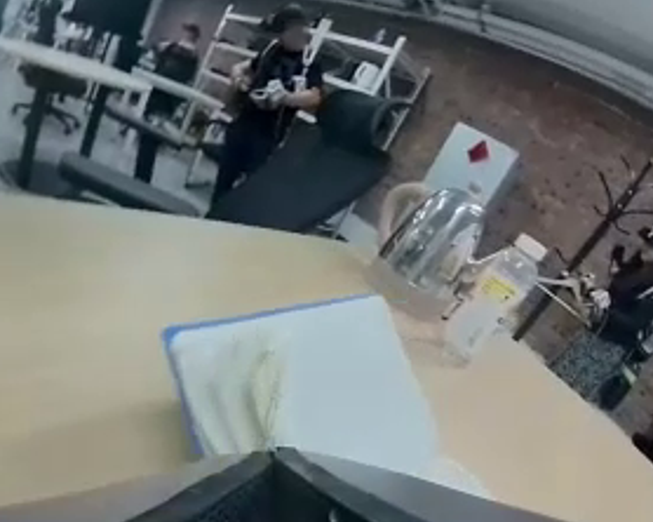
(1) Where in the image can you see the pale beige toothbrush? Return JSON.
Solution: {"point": null}
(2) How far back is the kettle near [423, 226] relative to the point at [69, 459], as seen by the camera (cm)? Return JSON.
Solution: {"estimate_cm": 45.5}
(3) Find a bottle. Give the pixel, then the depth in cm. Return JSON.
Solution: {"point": [489, 302], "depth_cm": 45.6}
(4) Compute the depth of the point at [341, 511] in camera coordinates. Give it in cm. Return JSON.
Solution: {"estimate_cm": 7.5}
